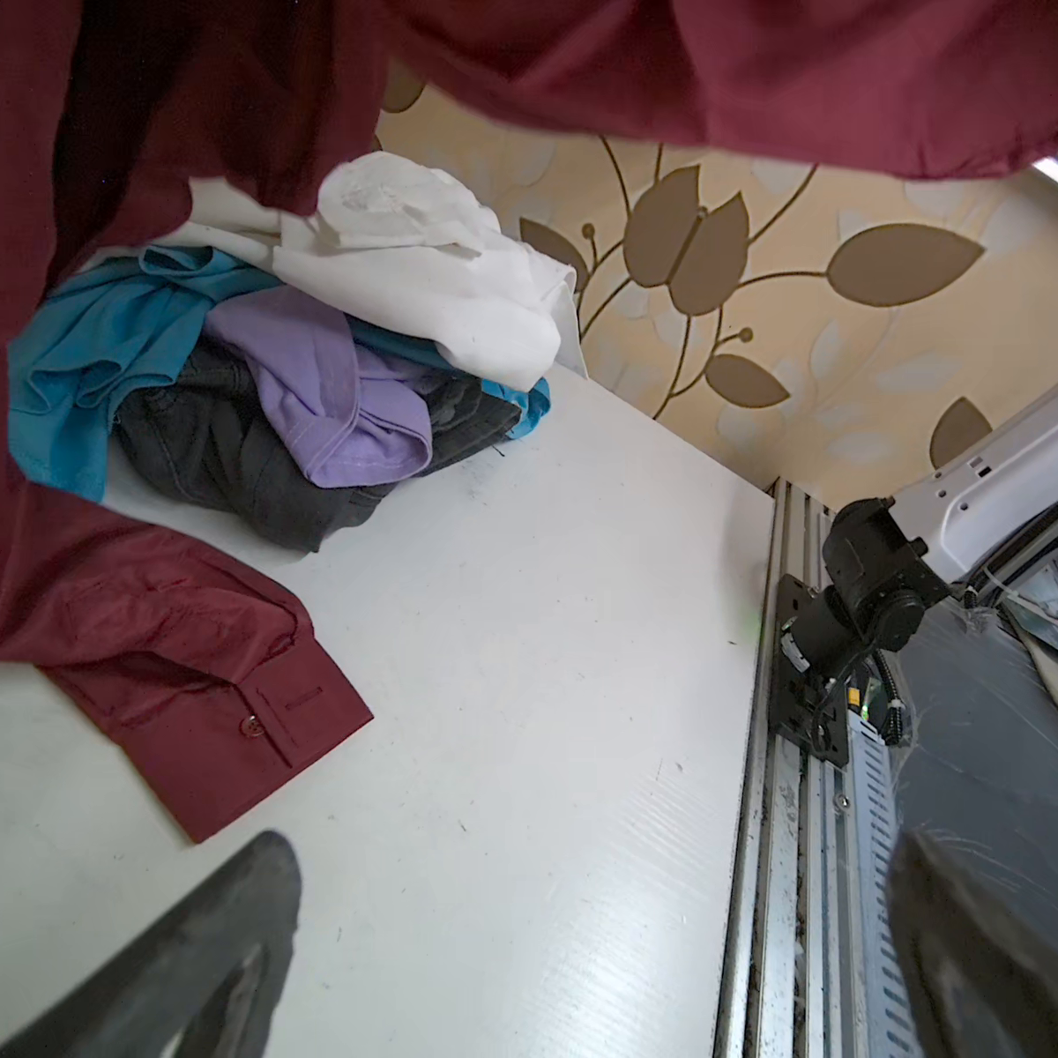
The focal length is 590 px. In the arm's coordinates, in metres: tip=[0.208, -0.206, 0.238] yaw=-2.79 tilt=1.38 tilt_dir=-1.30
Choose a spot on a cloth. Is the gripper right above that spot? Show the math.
Cloth: pixel (341, 406)
Spot straight below the gripper: below the image
Offset right in the image ≈ -0.111 m
Offset up in the image ≈ 0.285 m
Image right, in the arm's axes = (cos(yaw), sin(yaw)) = (cos(-2.79), sin(-2.79)) = (-0.939, -0.344)
Image up, in the arm's axes = (-sin(yaw), cos(yaw)) = (0.344, -0.939)
Move = offset right * image right + offset up * image up = -0.111 * (-0.939, -0.344) + 0.285 * (0.344, -0.939) = (0.202, -0.229) m
New position = tip + move = (0.208, -0.206) + (0.202, -0.229) = (0.410, -0.435) m
Distance to move = sqrt(0.202^2 + (-0.229)^2) = 0.305 m
Lined up (within 0.02 m)? 0.305 >= 0.02, so no
